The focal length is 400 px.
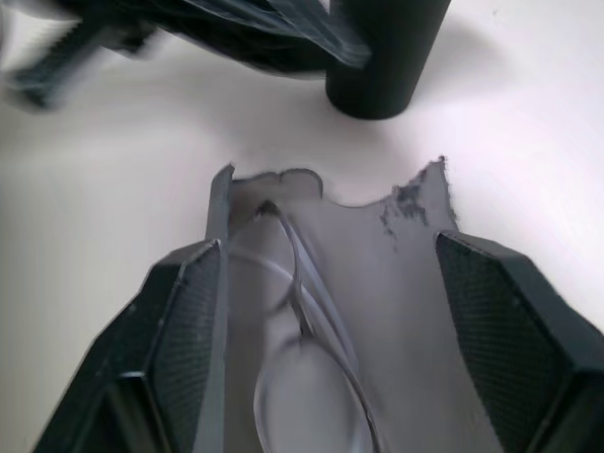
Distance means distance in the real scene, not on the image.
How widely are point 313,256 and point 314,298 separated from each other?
23 mm

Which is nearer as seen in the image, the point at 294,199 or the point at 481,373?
the point at 481,373

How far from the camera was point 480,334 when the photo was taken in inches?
3.16

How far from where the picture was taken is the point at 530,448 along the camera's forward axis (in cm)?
6.6

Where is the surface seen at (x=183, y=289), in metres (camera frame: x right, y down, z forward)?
(-0.021, 0.011, 0.072)

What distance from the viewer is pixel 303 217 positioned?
216mm

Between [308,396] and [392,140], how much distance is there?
163mm

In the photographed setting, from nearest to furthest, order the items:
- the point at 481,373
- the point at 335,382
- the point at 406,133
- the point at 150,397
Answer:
the point at 150,397, the point at 481,373, the point at 335,382, the point at 406,133

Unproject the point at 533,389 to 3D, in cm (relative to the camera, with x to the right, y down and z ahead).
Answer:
(3.7, 2.6, 6.5)

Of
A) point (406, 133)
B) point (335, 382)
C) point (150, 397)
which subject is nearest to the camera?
point (150, 397)

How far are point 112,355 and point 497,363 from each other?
66 mm

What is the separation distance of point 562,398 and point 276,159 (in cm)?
19.7

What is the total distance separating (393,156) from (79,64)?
0.574 ft

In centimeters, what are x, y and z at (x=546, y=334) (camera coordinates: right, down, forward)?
(3.8, 1.7, 6.2)

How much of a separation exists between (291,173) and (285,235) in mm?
43

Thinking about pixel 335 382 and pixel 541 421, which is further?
pixel 335 382

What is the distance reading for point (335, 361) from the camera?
174 millimetres

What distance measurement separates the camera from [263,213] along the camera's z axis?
0.704 ft

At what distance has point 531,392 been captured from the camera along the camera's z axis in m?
0.065

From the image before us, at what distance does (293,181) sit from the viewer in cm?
22.9

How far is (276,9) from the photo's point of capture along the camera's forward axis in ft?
0.358

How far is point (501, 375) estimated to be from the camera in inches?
2.88

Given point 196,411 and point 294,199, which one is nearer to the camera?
point 196,411
